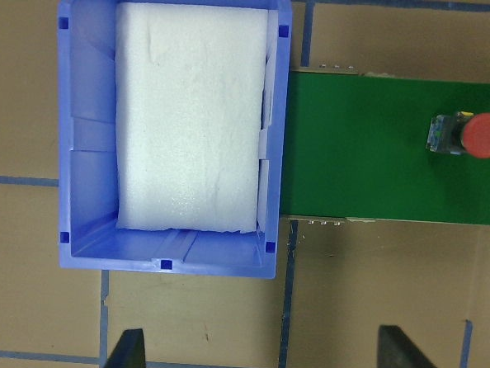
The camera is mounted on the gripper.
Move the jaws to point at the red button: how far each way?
Right by 190 mm; up by 92 mm
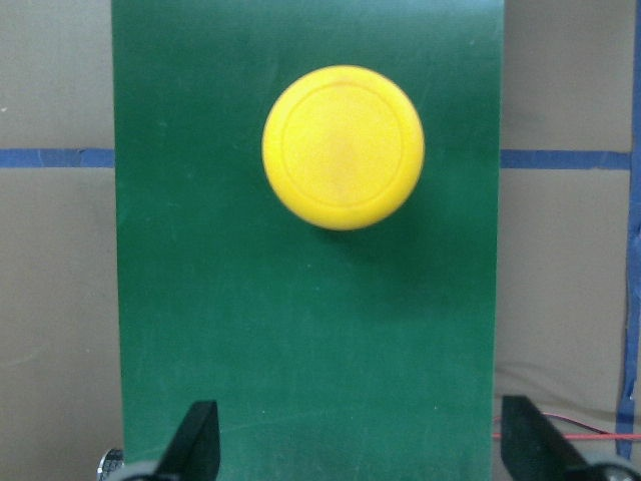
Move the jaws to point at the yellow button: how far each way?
Left by 6 mm; up by 87 mm
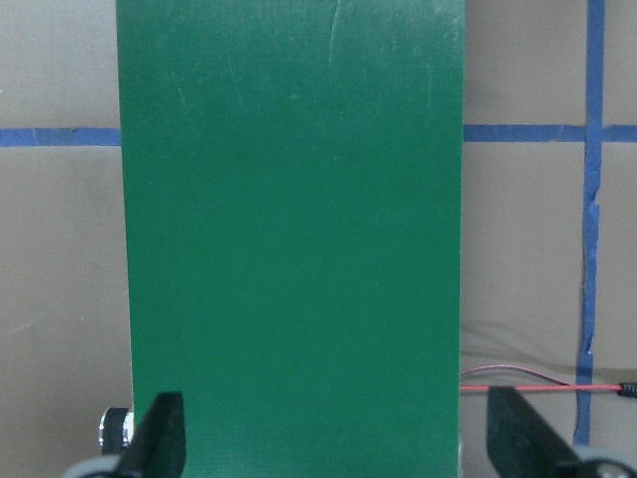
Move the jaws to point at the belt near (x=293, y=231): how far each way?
Left by 13 mm; up by 46 mm
